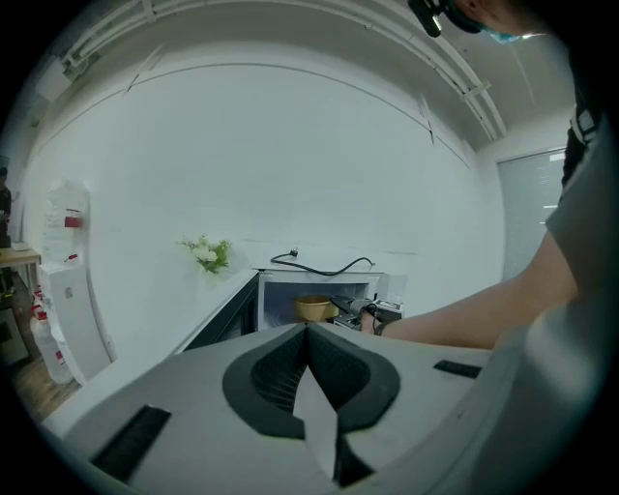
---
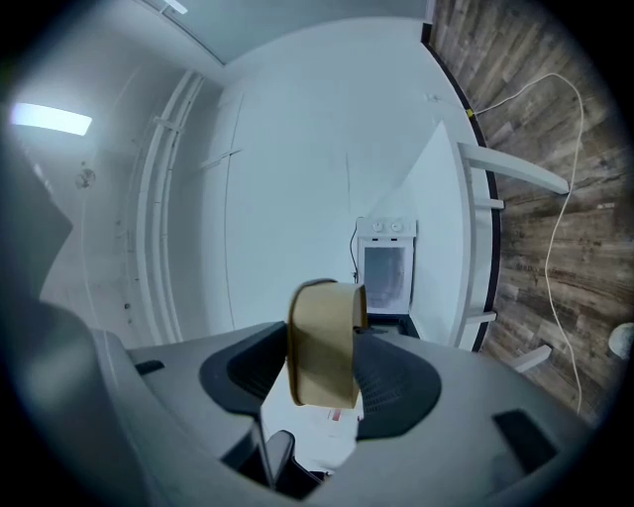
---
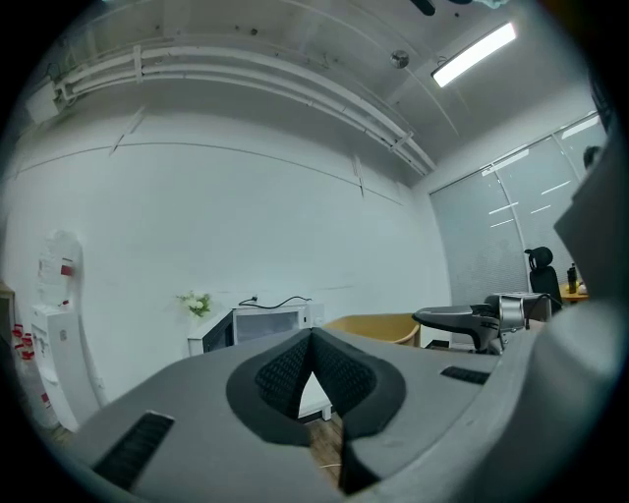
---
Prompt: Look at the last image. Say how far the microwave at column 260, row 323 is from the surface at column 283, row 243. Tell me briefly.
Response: About 61.0 centimetres, straight-line.

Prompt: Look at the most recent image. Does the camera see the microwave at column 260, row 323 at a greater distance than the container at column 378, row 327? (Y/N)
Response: Y

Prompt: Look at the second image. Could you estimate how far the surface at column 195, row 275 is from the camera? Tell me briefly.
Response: Approximately 162.4 centimetres.

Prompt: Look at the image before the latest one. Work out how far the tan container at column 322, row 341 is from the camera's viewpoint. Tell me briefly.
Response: That's 9.4 centimetres.

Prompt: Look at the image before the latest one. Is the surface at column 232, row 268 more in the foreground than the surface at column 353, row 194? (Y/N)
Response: N

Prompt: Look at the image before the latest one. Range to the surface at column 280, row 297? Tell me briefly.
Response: It's roughly 120.5 centimetres from the lens.

